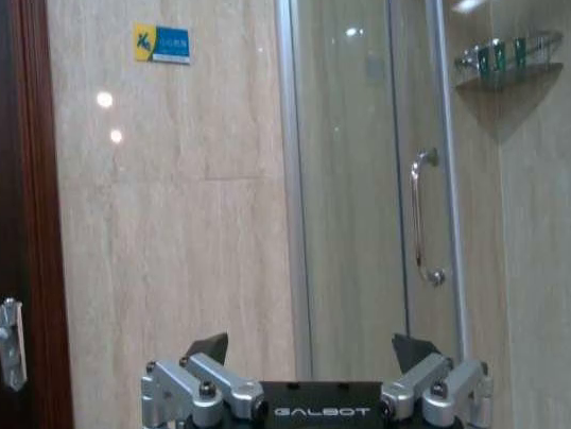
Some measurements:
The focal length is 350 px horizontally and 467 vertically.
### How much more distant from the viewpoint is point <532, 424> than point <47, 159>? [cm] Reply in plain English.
44.0 cm, approximately.

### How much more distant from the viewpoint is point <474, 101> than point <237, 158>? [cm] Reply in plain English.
31.5 cm, approximately.

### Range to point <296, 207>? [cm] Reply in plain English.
It's about 86.5 cm away.

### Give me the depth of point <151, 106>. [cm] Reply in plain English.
I'd estimate 78.8 cm.

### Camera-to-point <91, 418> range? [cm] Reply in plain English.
It's roughly 71.4 cm from the lens.

